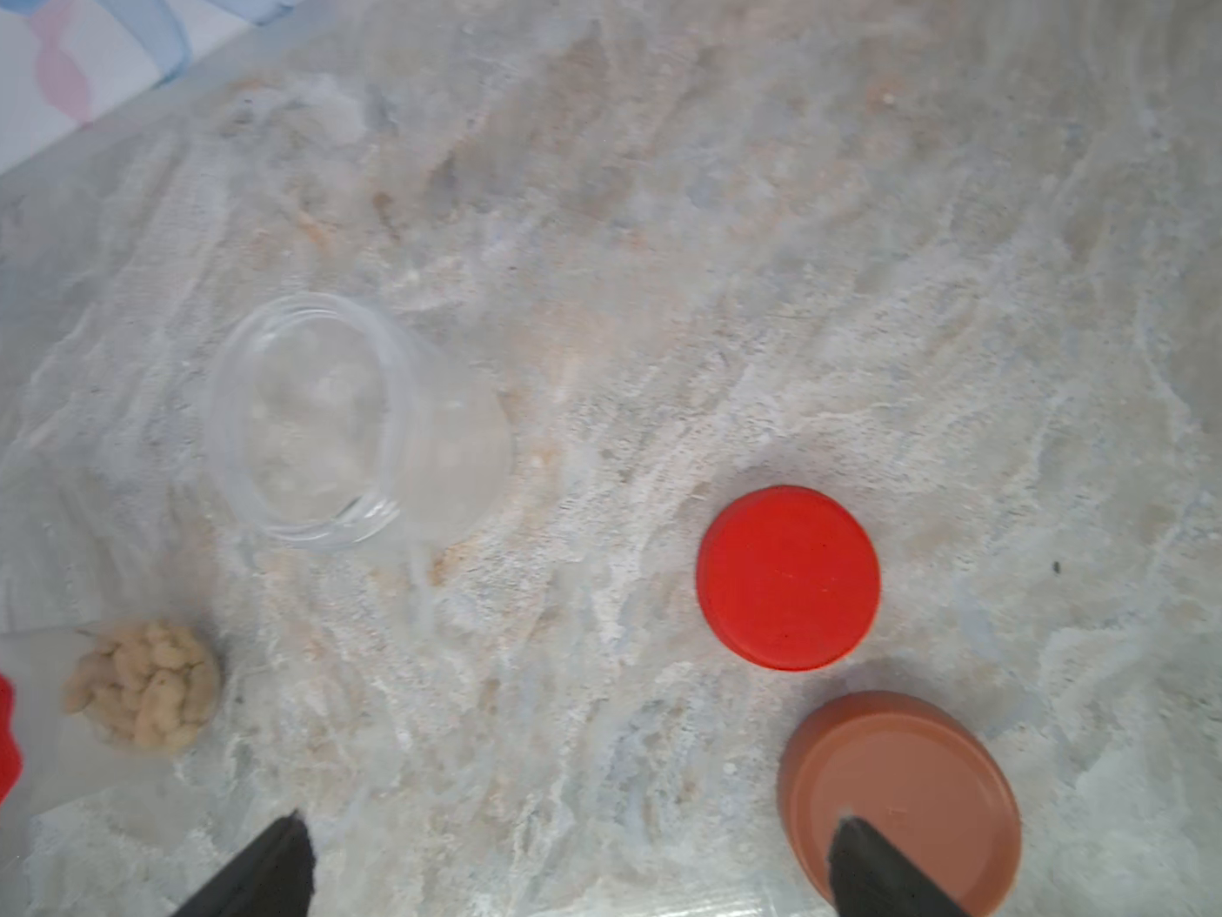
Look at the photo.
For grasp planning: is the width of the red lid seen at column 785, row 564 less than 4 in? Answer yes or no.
yes
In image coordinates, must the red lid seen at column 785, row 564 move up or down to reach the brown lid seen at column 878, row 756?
down
